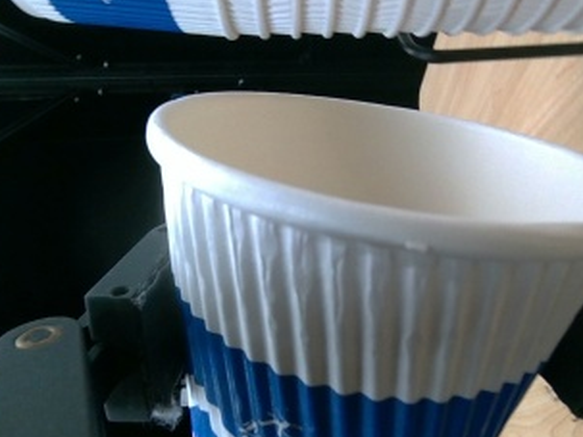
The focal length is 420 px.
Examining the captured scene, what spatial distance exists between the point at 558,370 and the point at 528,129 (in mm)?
303

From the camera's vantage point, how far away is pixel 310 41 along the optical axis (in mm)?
1370

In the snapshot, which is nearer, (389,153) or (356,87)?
(389,153)

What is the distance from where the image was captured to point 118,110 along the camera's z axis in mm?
1410

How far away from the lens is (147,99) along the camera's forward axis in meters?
1.397

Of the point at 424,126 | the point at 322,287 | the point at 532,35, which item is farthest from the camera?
the point at 532,35

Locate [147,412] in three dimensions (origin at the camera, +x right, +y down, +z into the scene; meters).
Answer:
(-0.025, 0.033, 0.073)

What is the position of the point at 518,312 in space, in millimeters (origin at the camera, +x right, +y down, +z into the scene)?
(28, 12, 50)

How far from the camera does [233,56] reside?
4.560ft

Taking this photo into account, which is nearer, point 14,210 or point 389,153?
point 389,153

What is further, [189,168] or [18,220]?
[18,220]

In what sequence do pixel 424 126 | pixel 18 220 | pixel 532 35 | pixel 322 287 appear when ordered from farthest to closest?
pixel 18 220, pixel 532 35, pixel 424 126, pixel 322 287

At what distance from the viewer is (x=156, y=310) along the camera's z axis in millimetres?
73

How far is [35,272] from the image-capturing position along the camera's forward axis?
4.309 feet

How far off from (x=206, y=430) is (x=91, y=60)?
1519mm

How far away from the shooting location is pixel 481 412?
6.0 cm

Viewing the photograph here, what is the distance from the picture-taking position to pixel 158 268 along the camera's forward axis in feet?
0.254

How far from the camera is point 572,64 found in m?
0.266

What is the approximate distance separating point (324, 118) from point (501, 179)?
52 mm

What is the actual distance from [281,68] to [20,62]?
2.623ft

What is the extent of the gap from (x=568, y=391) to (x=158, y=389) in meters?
0.073

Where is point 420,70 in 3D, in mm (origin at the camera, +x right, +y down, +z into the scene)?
(434, -497, 1377)

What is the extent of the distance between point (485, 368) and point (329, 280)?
0.026 metres
